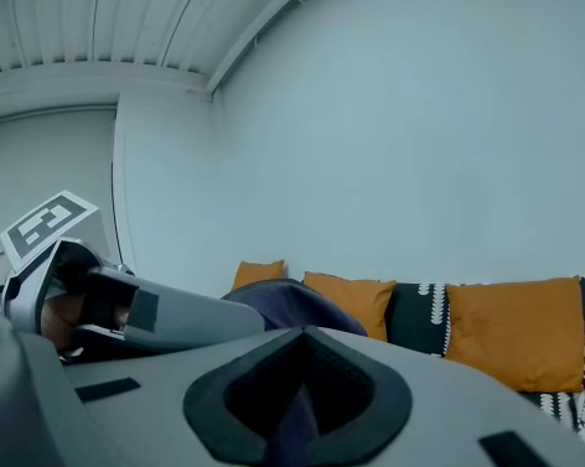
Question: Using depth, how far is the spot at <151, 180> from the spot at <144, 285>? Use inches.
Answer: 72.0 in or so.

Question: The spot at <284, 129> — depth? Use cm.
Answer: Around 121.1 cm.

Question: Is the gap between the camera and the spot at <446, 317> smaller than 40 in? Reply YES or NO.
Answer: YES.

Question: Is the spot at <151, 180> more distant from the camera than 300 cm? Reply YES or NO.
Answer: NO.

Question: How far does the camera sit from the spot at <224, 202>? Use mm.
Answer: 1857 mm, roughly.

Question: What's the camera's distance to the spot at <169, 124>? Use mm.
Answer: It's about 1514 mm away.

